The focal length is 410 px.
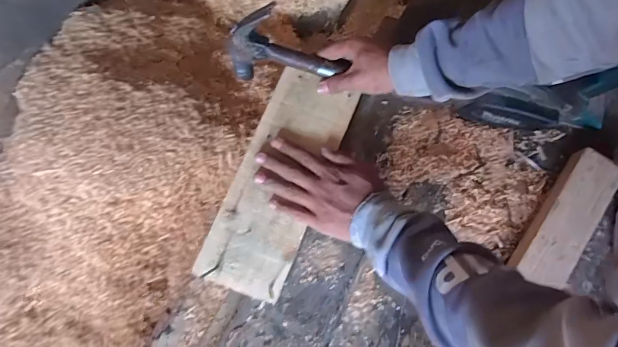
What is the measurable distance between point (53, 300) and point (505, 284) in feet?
2.56

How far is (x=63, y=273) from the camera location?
2.472 ft

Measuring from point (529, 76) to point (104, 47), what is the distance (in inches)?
27.39

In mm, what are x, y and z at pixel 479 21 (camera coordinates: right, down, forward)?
(171, -152, 394)

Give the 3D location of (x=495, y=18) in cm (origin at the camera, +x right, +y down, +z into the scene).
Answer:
(18.1, -15.0, 37.9)

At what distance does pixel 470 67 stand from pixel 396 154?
0.16m

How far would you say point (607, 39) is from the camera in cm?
32.1

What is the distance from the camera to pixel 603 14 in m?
0.31

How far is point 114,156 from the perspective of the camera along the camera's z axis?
684mm

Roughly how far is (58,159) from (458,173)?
1.995ft

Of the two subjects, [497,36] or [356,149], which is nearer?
[497,36]

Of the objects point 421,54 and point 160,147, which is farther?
point 160,147

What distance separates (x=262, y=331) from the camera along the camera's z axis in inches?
19.25

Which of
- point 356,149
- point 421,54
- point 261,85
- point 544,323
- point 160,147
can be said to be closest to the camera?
point 544,323

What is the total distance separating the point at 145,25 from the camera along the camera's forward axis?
810 millimetres

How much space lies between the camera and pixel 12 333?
760 mm

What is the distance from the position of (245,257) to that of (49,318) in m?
0.51

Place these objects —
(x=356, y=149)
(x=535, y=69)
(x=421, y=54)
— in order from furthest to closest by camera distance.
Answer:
(x=356, y=149), (x=421, y=54), (x=535, y=69)

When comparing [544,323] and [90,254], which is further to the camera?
[90,254]

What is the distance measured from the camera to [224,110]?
2.510ft

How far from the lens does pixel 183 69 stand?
791 mm

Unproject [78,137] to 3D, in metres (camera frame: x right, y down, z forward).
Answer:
(-0.358, -0.056, 0.685)

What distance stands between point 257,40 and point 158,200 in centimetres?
34.8
